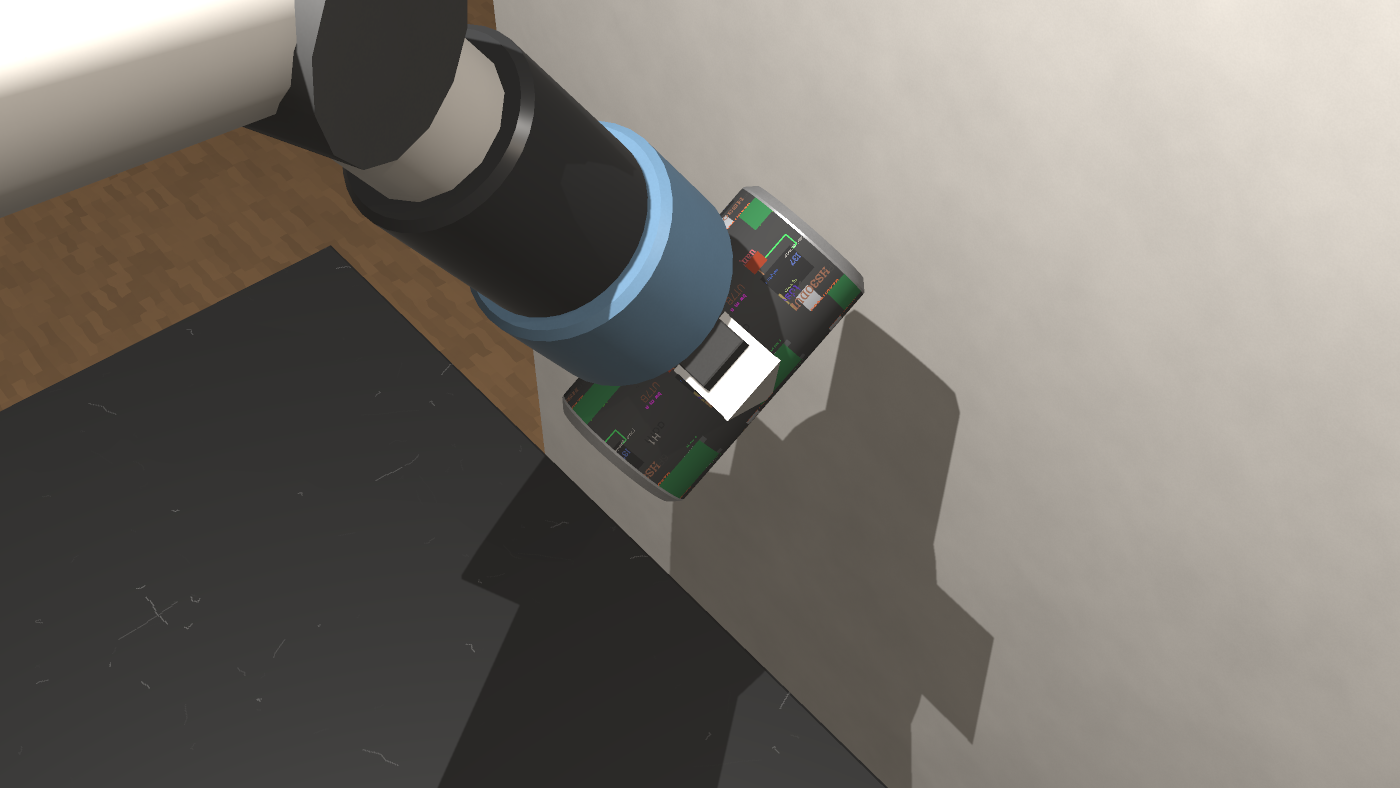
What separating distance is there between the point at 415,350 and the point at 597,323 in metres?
0.383

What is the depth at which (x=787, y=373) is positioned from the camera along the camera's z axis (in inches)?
25.40

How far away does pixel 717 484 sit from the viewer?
103.2cm

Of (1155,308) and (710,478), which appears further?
(710,478)

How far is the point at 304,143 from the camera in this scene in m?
0.407

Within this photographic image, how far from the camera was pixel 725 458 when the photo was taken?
3.293 feet

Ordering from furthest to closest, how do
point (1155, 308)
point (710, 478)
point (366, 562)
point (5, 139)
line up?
point (710, 478) → point (366, 562) → point (1155, 308) → point (5, 139)

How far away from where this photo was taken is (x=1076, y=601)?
77.6 centimetres

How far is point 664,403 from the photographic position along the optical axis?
0.627 meters

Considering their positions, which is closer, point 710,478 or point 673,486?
point 673,486

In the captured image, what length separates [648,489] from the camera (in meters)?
0.639

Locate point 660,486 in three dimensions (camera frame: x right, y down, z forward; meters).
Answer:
(-0.016, 0.037, 0.637)

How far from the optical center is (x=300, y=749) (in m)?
0.725

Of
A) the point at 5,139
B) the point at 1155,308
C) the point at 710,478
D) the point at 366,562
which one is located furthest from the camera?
the point at 710,478

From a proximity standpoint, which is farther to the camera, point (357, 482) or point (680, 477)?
point (357, 482)

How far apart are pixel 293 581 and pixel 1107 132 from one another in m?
0.444

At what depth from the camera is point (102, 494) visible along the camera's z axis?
2.713ft

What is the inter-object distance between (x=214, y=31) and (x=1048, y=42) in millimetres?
355

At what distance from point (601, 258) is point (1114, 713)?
421 millimetres

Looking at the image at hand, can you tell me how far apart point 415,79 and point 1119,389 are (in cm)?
36.4

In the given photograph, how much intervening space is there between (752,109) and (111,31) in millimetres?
495

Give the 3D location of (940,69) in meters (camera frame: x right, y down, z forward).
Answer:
(0.100, -0.135, 0.664)

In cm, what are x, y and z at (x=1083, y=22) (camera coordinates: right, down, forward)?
(14.2, -13.8, 58.9)
